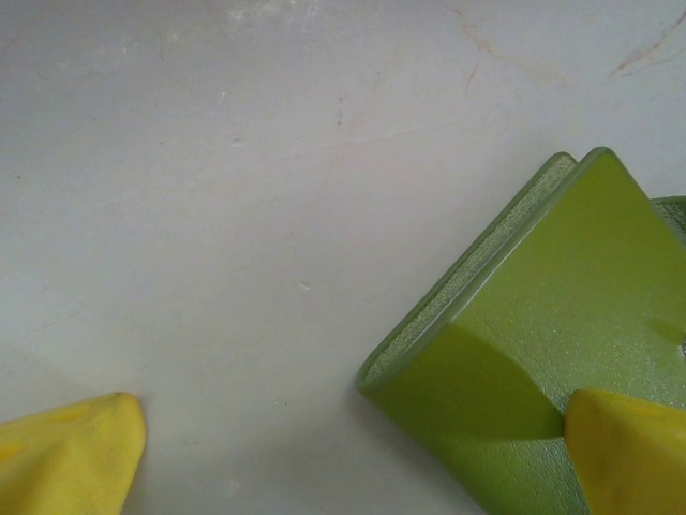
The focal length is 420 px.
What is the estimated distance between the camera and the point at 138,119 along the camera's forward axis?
92 millimetres

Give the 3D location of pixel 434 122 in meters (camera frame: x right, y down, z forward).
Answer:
(0.022, -0.032, 0.101)

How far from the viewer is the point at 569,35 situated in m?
0.106

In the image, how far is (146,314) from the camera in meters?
0.094

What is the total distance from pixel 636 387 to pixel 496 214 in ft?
0.166

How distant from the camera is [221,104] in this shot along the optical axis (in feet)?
0.310

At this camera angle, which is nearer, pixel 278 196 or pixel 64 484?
pixel 64 484

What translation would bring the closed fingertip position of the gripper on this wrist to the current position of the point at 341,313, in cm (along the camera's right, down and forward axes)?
(-0.2, -2.1, 0.6)

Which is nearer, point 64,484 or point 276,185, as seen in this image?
point 64,484

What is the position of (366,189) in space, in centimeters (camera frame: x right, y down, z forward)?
(0.5, -1.6, 10.0)

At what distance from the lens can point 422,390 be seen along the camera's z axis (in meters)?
0.086

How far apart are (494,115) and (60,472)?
0.116m

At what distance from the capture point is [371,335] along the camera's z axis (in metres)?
0.101

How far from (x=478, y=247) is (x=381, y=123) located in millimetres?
37

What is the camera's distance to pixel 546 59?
105mm

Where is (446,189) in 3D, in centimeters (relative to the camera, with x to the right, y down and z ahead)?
(2.5, -1.6, 10.2)

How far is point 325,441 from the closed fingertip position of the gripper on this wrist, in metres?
0.013

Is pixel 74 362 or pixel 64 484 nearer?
pixel 64 484

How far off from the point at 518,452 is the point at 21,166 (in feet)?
0.404

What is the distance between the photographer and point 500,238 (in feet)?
0.322

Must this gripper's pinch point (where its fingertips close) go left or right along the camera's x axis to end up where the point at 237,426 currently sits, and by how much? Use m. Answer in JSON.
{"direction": "left", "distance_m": 0.026}

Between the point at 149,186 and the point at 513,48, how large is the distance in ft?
0.306

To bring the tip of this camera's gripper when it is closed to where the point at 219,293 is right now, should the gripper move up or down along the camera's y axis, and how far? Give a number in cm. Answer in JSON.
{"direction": "up", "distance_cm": 2.7}

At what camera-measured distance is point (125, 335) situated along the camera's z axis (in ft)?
0.306
